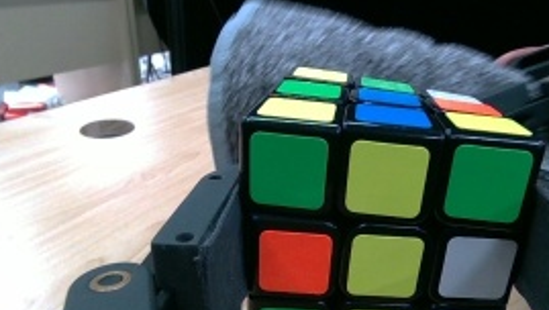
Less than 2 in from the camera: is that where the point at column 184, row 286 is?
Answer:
no
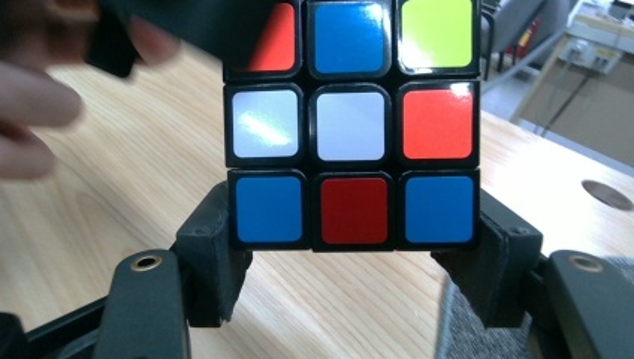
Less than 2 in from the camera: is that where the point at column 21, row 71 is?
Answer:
no
